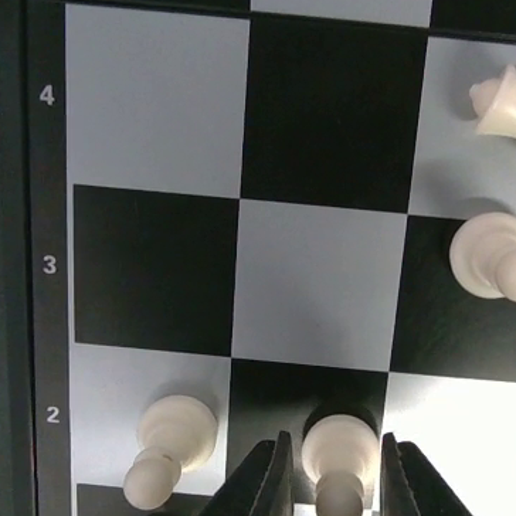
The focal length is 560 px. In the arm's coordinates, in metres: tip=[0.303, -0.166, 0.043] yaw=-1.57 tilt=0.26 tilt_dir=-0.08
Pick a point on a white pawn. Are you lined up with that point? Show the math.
White pawn: at (495, 258)
Going straight down, the gripper lands at: (338, 459)
Gap right in the picture ~ 0.026 m
Gap up in the picture ~ 0.037 m
Picture right, in the arm's axes = (cos(yaw), sin(yaw)) = (cos(-1.57), sin(-1.57)) = (0.001, -1.000)
Picture up, in the arm's axes = (-sin(yaw), cos(yaw)) = (1.000, 0.001)
Move = gap right * picture right + gap up * picture up = 0.026 * (0.001, -1.000) + 0.037 * (1.000, 0.001) = (0.037, -0.026) m
Target = tip + move = (0.303, -0.166) + (0.037, -0.026) = (0.340, -0.192) m
Length of the move = sqrt(0.037**2 + (-0.026)**2) = 0.045 m
Lined up (within 0.02 m)? 0.045 >= 0.02, so no
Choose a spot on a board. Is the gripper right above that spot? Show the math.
Board: at (258, 163)
Going straight down, the gripper lands at: (338, 459)
Gap right in the picture ~ -0.015 m
Gap up in the picture ~ 0.052 m
Picture right, in the arm's axes = (cos(yaw), sin(yaw)) = (cos(-1.57), sin(-1.57)) = (0.001, -1.000)
Picture up, in the arm's axes = (-sin(yaw), cos(yaw)) = (1.000, 0.001)
Move = gap right * picture right + gap up * picture up = -0.015 * (0.001, -1.000) + 0.052 * (1.000, 0.001) = (0.052, 0.015) m
Target = tip + move = (0.303, -0.166) + (0.052, 0.015) = (0.355, -0.151) m
Length of the move = sqrt(0.052**2 + 0.015**2) = 0.054 m
Lined up (within 0.02 m)? 0.054 >= 0.02, so no
